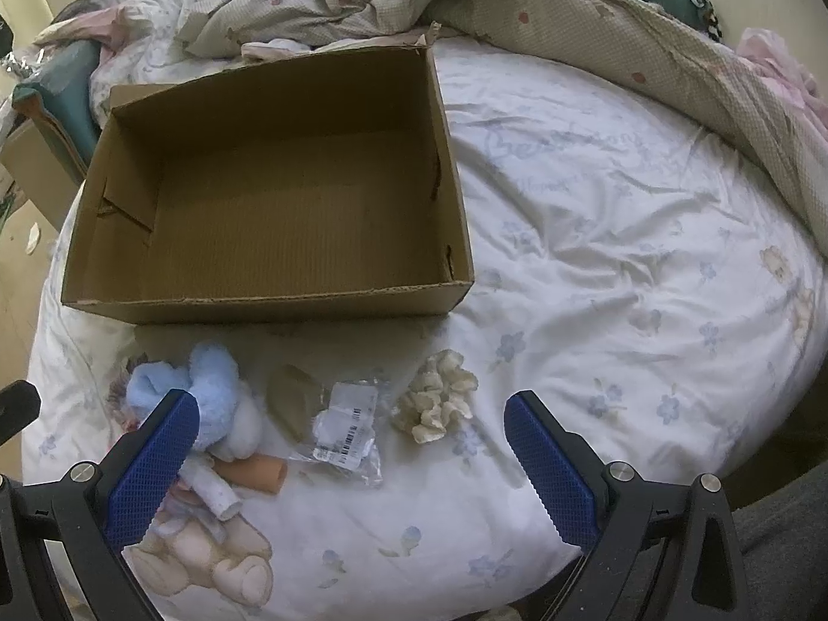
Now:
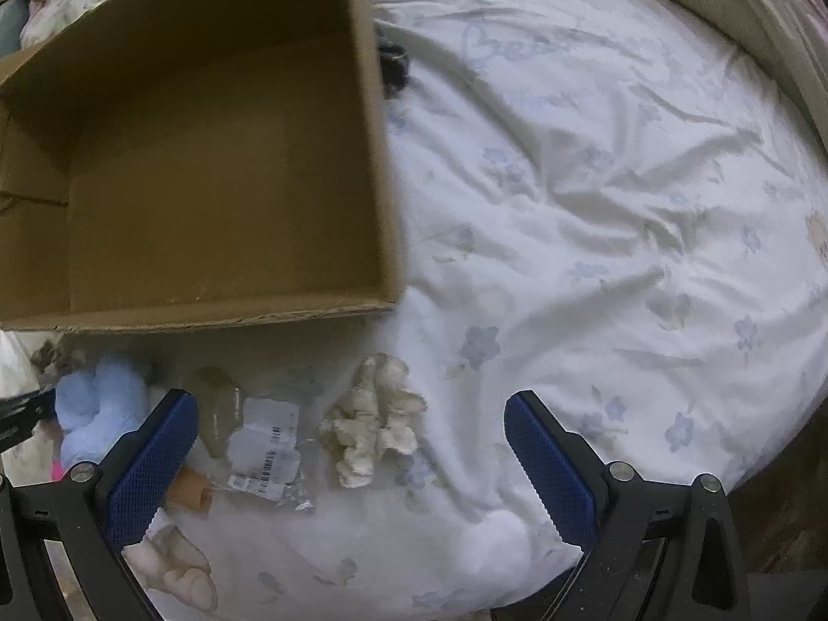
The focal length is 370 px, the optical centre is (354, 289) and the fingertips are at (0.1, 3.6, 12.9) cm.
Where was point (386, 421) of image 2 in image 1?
[447, 397]
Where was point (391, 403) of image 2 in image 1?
[452, 383]
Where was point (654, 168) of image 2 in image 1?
[626, 228]
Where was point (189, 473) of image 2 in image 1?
[262, 457]
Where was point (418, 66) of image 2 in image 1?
[456, 160]
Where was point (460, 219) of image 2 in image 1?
[490, 266]
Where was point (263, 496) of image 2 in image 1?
[343, 467]
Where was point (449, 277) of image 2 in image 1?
[485, 304]
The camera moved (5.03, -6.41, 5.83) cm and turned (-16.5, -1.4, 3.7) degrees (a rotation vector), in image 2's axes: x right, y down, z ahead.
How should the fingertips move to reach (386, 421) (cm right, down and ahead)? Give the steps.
In image 1: (447, 397)
Lens distortion: small
With the camera's turn undone = (447, 397) rotated by (16.5, 1.4, -3.7) degrees = (456, 282)
Shift in y = 282 - 421 = -139 px
Pixels from centre = 282 - 289 = -7 px
Depth = (focal length * move down - pixels from centre * move ahead) / shift = (370 * (-6.41) - (-7) * 5.83) / (-139) = (-2371.7 - (-40.81)) / (-139) = -2330.89 / (-139) = 16.8 cm
Right of the camera ~ 1.5 cm
Down from the camera ~ 6.3 cm
Offset = (right, down, depth) - fingertips = (1.5, 6.3, 16.8) - (0.1, 3.6, 12.9) = (1.4, 2.7, 3.9) cm
Between the fingers? no
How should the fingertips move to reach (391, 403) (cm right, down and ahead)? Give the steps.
In image 1: (452, 383)
Lens distortion: small
With the camera's turn undone = (452, 383) rotated by (16.5, 1.4, -3.7) degrees = (461, 268)
Shift in y = 268 - 403 = -135 px
Pixels from centre = 268 - 289 = -21 px
Depth = (focal length * move down - pixels from centre * move ahead) / shift = (370 * (-6.41) - (-21) * 5.83) / (-135) = (-2371.7 - (-122.43)) / (-135) = -2249.27 / (-135) = 16.7 cm
Right of the camera ~ 1.8 cm
Down from the camera ~ 5.3 cm
Offset = (right, down, depth) - fingertips = (1.8, 5.3, 16.7) - (0.1, 3.6, 12.9) = (1.7, 1.7, 3.8) cm
Between the fingers? no
